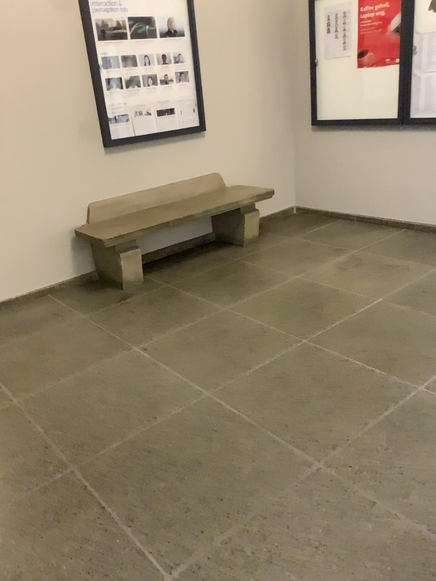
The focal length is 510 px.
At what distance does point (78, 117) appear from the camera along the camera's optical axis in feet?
12.2

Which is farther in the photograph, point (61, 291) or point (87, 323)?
point (61, 291)

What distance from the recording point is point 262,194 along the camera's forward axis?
4.35m

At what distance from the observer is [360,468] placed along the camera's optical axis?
1.85m

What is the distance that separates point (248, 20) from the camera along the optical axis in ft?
14.7

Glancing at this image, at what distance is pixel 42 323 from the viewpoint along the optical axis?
132 inches

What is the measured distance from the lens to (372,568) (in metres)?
1.48

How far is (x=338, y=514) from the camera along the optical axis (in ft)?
5.48

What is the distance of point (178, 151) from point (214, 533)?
11.0 feet

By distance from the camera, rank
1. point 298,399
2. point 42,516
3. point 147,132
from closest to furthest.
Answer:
point 42,516 → point 298,399 → point 147,132

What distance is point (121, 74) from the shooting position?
3.82m

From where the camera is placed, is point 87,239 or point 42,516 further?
point 87,239

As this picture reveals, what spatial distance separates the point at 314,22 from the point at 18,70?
259 centimetres

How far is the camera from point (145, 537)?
1655 mm

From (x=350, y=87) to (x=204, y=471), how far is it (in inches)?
147

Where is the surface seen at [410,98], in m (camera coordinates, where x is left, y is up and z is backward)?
(-1.54, 1.54, -4.05)

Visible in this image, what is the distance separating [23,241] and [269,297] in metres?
1.83

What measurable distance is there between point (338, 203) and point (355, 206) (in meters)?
0.21

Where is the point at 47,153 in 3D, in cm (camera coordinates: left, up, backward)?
(123, 98, -363)

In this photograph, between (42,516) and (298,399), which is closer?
(42,516)

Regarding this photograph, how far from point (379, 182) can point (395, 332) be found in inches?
86.5

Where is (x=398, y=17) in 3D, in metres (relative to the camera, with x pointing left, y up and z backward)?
(-1.40, 2.12, -3.92)

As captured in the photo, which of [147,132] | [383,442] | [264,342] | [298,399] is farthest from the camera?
[147,132]
